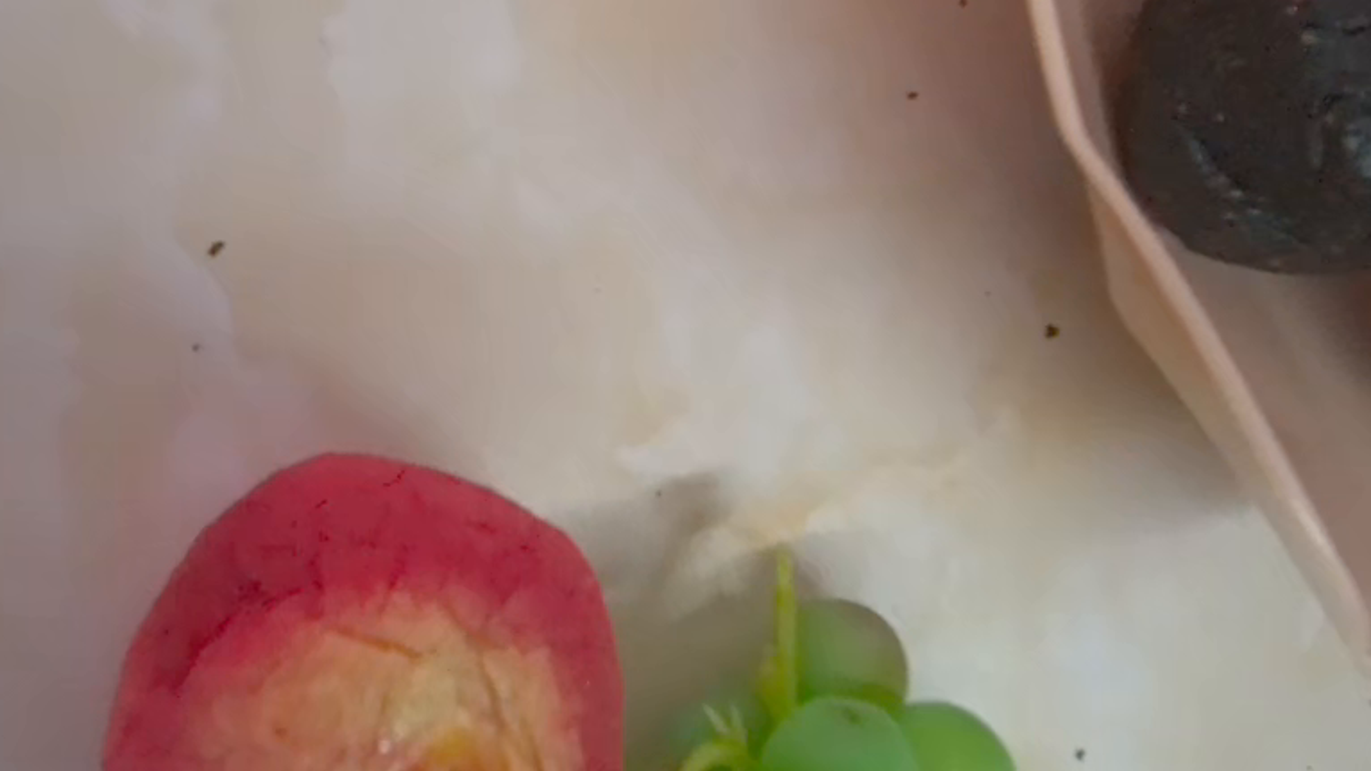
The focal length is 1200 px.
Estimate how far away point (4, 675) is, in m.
0.134
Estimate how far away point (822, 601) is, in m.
0.169
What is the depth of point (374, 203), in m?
0.154
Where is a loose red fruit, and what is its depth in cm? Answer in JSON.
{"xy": [364, 754], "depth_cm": 10.3}
